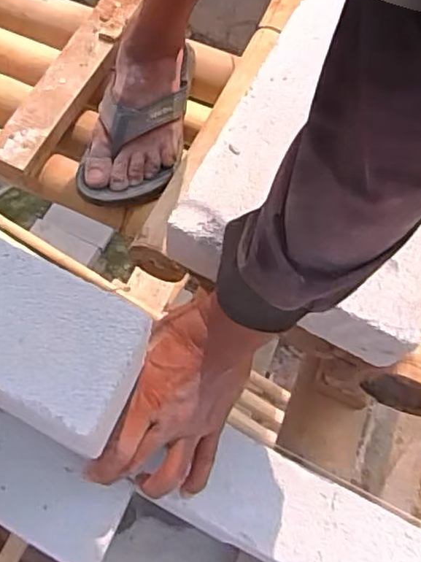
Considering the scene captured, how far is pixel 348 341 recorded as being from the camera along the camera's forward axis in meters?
0.483

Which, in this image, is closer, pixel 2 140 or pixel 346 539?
pixel 346 539

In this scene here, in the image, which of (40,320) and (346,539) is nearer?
(40,320)

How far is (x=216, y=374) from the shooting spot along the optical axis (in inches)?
17.68

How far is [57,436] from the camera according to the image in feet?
1.612

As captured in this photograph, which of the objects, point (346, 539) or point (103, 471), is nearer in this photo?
point (103, 471)

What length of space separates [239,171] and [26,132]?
0.915ft

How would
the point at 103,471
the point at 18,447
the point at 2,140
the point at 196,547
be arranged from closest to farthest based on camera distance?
the point at 103,471 → the point at 18,447 → the point at 2,140 → the point at 196,547

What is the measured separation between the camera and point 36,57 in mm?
723

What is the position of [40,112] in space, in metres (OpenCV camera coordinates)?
(-0.195, -0.193, 0.627)

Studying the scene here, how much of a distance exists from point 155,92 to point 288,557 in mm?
452

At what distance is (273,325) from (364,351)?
0.112 m

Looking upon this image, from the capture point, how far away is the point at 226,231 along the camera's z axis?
1.452ft

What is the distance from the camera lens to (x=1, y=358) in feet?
1.038

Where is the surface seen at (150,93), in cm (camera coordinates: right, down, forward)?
(-6.7, -21.1, 62.7)

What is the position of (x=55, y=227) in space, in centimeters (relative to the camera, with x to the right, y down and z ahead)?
(-18.0, -6.3, 65.2)

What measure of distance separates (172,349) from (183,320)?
0.022 metres

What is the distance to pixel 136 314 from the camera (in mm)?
335

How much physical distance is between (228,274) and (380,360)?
0.502 feet

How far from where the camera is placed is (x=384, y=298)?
450mm

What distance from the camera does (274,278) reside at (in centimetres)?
36.7

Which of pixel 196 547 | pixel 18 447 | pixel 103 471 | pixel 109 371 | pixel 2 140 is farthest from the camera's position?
pixel 196 547

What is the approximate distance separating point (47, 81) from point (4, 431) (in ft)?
1.276
